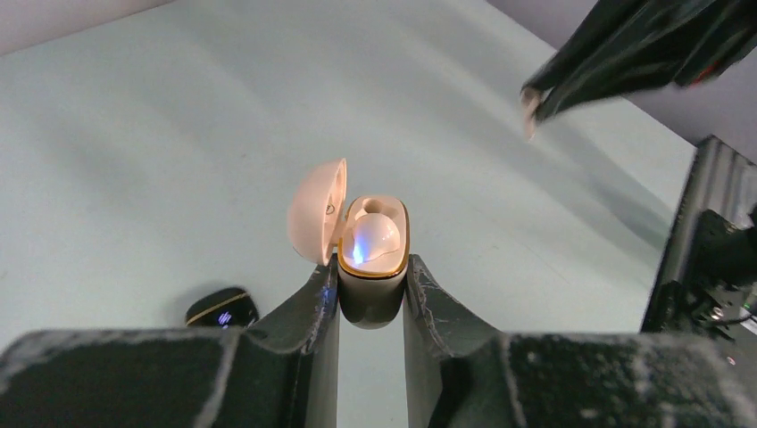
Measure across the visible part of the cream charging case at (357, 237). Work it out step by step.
Actual size ≈ 5.0 cm
Edges: (309, 173), (401, 296)
Size in the image = √((401 - 309)² + (296 - 173)²) = 154 px
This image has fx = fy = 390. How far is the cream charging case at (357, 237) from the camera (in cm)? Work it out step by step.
Distance = focal length · actual size / size in the image = 390 · 5.0 / 154 = 12.7 cm
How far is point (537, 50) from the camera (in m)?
0.685
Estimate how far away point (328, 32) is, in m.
0.558
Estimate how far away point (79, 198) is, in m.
0.344
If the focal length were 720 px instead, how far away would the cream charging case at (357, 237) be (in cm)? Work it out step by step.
Distance = focal length · actual size / size in the image = 720 · 5.0 / 154 = 23.4 cm
